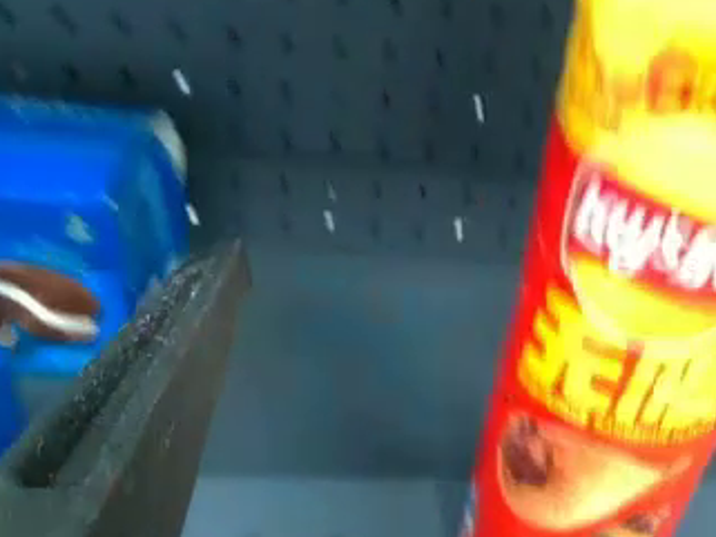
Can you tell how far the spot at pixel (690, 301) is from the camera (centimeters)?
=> 14.0 cm.
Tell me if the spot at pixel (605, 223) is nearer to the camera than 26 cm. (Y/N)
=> Y.
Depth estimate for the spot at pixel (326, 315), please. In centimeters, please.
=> 37.3 cm.
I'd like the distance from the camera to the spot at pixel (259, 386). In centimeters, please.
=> 32.8 cm.
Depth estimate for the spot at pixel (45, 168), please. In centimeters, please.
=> 28.4 cm.
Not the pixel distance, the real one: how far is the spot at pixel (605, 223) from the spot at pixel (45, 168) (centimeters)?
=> 21.6 cm.
